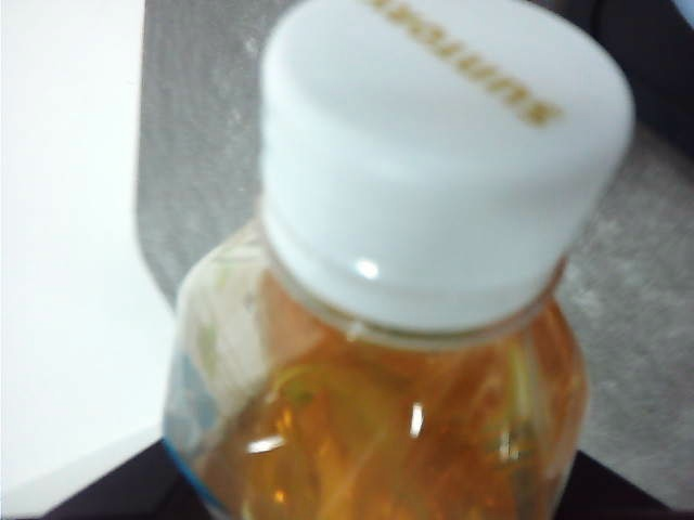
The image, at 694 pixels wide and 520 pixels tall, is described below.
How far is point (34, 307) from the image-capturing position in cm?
66.7

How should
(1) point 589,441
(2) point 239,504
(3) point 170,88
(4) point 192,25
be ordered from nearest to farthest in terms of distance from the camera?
1. (2) point 239,504
2. (1) point 589,441
3. (4) point 192,25
4. (3) point 170,88

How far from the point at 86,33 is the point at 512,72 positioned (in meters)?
0.488

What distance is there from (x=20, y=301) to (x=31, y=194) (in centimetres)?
15.7

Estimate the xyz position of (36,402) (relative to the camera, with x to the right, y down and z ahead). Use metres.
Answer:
(-0.442, 0.197, 0.686)

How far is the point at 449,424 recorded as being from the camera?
4.75 inches

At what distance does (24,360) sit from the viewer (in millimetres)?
688

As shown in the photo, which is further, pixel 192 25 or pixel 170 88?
pixel 170 88

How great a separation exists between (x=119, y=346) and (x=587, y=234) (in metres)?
0.708

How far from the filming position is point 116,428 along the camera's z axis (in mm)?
780

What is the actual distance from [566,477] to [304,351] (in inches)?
5.69

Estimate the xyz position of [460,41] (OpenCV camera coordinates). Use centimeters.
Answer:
(4.1, -8.5, 19.1)

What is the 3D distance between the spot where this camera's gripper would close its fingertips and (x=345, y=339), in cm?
9.4

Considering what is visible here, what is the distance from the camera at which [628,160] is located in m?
0.202

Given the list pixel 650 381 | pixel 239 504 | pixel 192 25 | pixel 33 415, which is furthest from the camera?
pixel 33 415

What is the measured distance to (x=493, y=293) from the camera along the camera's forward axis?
0.208m

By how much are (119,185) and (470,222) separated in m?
0.592

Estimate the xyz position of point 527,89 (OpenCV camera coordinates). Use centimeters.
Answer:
(6.3, -6.3, 18.0)

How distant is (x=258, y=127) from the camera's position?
0.413 metres

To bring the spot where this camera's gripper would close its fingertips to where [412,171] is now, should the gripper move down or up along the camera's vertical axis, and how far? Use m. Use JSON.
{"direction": "up", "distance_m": 0.066}

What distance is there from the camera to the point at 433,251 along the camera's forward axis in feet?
0.717

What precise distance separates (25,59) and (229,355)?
45.7 cm

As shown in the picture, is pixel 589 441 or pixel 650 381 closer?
pixel 650 381

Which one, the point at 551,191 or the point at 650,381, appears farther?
the point at 650,381

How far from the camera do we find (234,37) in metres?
0.411

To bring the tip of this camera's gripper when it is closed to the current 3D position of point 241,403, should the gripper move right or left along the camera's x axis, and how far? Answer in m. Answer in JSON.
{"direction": "left", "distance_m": 0.024}

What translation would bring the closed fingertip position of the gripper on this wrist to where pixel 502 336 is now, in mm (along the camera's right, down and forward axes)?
(59, 1, 79)
